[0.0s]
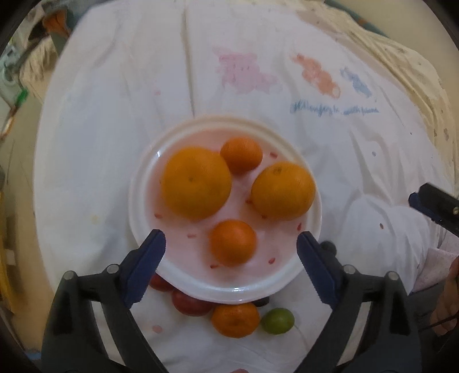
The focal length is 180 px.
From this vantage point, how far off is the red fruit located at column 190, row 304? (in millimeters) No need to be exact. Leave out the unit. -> 121
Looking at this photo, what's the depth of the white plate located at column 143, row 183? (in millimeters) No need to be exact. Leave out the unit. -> 153
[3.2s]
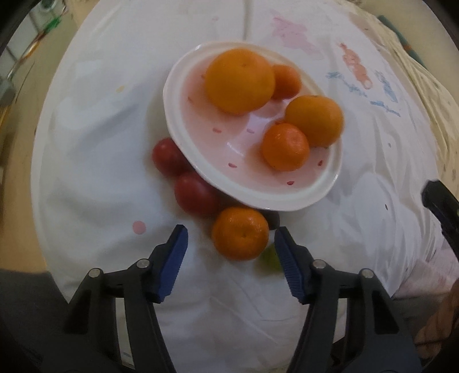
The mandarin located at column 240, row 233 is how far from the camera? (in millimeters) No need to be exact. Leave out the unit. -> 118
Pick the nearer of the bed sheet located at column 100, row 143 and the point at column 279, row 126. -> bed sheet located at column 100, row 143
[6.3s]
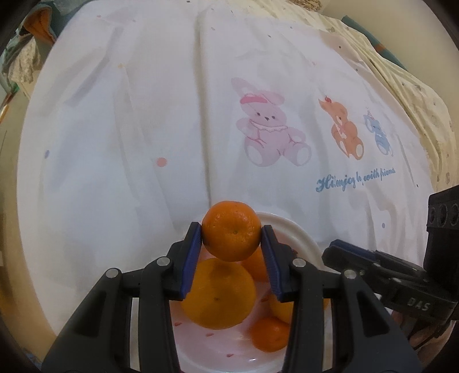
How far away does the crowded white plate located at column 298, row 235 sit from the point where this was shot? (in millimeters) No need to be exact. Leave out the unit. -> 179
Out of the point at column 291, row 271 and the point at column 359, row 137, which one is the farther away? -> point at column 359, row 137
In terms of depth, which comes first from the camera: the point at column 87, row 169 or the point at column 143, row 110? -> point at column 87, row 169
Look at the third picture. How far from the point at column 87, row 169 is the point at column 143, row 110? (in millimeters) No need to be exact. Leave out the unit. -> 96
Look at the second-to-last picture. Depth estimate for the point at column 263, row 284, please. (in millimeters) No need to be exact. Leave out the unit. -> 135
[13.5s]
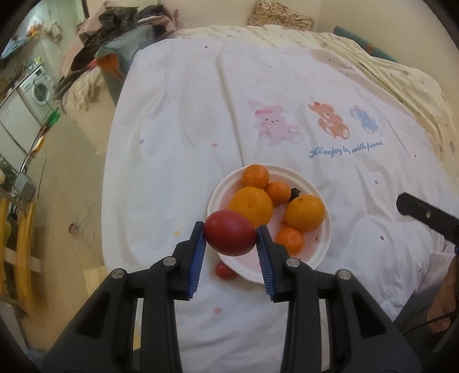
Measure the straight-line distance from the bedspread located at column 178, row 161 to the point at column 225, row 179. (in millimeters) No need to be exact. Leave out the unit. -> 95
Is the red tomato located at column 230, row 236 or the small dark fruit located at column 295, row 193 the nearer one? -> red tomato
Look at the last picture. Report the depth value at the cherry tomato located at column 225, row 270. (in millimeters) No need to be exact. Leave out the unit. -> 211
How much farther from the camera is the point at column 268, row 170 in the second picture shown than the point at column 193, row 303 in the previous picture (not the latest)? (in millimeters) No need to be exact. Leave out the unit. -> 52
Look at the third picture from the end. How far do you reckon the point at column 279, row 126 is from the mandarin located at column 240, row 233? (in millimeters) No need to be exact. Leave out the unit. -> 96
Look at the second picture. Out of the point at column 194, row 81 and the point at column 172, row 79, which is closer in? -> point at column 172, row 79
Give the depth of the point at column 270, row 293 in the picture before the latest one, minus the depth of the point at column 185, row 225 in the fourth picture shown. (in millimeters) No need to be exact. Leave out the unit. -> -82
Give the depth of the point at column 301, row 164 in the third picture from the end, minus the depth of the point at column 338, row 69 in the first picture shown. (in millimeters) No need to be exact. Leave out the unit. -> -179
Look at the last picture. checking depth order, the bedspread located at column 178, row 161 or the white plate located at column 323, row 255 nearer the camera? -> white plate
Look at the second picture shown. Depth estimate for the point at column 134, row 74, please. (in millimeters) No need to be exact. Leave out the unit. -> 127
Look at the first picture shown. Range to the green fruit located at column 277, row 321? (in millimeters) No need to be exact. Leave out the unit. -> 126
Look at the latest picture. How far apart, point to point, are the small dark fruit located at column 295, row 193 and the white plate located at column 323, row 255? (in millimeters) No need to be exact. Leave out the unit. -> 113
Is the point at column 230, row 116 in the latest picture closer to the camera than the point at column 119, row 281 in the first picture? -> nope
